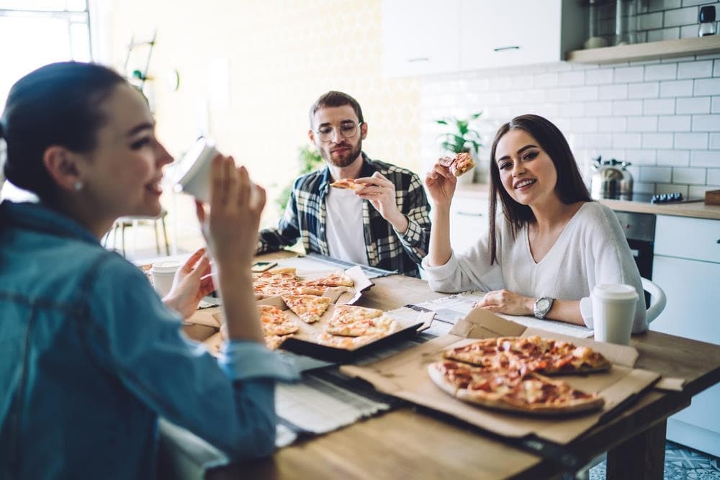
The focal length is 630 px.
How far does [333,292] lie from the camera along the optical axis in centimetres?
201

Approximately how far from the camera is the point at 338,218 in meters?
2.93

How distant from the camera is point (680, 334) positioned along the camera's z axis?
9.80ft

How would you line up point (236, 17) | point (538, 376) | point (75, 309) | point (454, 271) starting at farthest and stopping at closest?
point (236, 17), point (454, 271), point (538, 376), point (75, 309)

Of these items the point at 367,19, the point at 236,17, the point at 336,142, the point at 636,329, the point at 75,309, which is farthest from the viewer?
the point at 236,17

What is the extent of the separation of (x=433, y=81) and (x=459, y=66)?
65cm

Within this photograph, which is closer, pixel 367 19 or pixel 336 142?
pixel 336 142

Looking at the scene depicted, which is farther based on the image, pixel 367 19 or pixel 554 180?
pixel 367 19

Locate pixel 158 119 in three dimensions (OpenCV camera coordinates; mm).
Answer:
(-2751, -1638, 8641)

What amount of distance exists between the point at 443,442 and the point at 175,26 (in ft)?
25.6

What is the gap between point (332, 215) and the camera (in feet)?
9.64

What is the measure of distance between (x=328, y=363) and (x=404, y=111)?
379cm

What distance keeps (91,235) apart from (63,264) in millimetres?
134

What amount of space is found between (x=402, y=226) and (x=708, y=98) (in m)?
1.95

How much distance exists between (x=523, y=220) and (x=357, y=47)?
348cm

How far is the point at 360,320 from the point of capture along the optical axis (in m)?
1.66

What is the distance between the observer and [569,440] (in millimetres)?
1023

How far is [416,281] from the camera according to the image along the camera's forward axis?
87.9 inches

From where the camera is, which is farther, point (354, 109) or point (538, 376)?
point (354, 109)

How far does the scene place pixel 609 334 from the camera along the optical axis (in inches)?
56.7

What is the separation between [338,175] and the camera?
2.93 m

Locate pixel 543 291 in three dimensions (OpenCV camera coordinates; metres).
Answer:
(0.59, 0.16, 2.03)

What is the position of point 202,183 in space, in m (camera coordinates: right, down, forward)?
(-0.29, -0.10, 1.15)
